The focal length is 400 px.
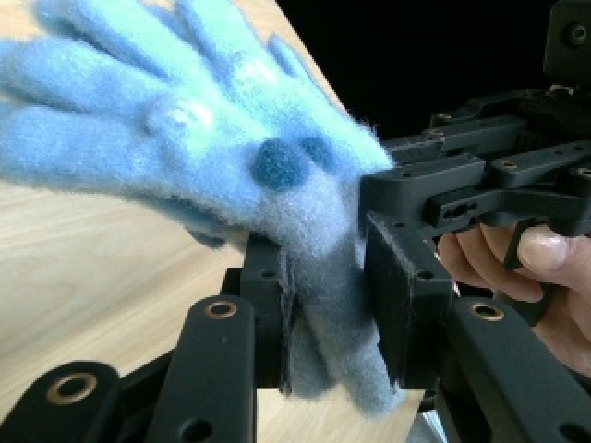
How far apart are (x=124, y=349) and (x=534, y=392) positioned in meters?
0.213

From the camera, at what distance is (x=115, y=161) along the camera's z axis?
86 millimetres

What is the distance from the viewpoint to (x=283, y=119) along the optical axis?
106 mm

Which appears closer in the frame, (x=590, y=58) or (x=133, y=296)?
(x=590, y=58)

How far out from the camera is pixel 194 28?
0.102 meters

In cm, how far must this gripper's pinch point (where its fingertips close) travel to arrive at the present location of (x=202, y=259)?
18.0

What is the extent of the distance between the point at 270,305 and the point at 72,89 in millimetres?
65

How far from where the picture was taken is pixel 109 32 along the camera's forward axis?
0.298 feet

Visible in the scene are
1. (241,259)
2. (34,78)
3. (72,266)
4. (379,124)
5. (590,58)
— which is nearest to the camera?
(34,78)

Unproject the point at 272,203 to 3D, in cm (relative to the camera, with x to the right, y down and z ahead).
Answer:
(-0.5, -0.4, 9.4)

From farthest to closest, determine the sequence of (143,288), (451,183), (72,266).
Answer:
(143,288)
(72,266)
(451,183)

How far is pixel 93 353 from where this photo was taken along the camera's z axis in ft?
0.663

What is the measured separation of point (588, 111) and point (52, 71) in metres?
0.179

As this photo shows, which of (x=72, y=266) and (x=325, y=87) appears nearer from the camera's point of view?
(x=72, y=266)

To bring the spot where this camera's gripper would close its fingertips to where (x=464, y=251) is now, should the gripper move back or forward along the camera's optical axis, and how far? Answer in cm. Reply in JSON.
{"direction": "forward", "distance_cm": 7.5}

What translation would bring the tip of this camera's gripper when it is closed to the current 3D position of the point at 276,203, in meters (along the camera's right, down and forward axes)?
(-0.014, -0.012, -0.019)

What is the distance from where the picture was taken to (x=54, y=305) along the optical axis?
0.654 feet

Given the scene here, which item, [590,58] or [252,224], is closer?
[252,224]

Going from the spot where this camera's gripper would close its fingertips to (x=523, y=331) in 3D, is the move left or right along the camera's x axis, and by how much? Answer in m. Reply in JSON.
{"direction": "right", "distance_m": 0.021}

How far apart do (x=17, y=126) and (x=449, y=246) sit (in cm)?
17.8

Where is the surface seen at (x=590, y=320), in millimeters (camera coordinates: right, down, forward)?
(124, 41, 167)

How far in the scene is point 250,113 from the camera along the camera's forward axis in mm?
102

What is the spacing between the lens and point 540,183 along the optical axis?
0.126 m

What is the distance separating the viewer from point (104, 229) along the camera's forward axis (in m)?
0.236

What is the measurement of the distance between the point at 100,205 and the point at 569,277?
240 mm

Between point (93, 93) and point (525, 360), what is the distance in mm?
94

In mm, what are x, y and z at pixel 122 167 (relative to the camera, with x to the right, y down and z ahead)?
(-38, -12, 87)
